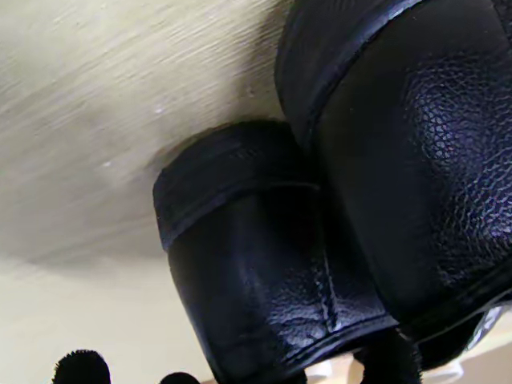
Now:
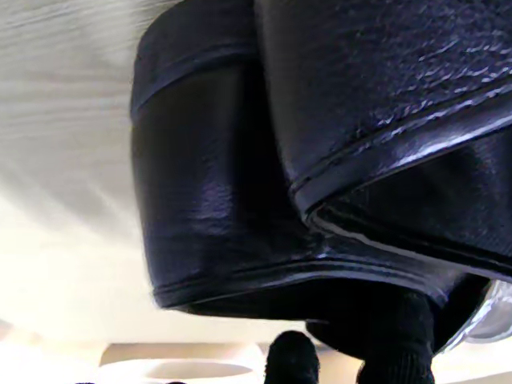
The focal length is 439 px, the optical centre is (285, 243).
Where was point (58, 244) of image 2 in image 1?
[141, 326]
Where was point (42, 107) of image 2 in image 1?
[126, 238]
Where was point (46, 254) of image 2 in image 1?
[131, 335]
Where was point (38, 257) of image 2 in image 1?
[124, 339]
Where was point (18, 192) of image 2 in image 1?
[106, 298]
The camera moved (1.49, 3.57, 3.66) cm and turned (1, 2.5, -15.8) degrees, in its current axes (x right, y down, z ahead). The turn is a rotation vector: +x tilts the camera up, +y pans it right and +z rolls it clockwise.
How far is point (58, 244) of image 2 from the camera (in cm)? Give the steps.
Match in image 1: (141, 326)
Lens distortion: small
With the camera's turn undone = (141, 326) rotated by (-1, -2.5, 15.8) degrees = (101, 289)
Parallax in y = 289 - 244 = 45 px
Pixels from centre = 289 - 243 = 46 px
Depth = (focal length * move down - pixels from centre * move ahead) / parallax = (439 * 3.57 - 46 * 3.66) / 45 = (1567.23 - 168.36) / 45 = 1398.87 / 45 = 31.1 cm
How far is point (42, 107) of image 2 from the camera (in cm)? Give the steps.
Match in image 1: (126, 238)
Lens distortion: small
With the camera's turn undone = (126, 238) rotated by (-1, -2.5, 15.8) degrees = (111, 199)
Parallax in y = 199 - 107 = 92 px
Pixels from centre = 199 - 243 = -44 px
Depth = (focal length * move down - pixels from centre * move ahead) / parallax = (439 * 3.57 - (-44) * 3.66) / 92 = (1567.23 - (-161.04)) / 92 = 1728.27 / 92 = 18.8 cm
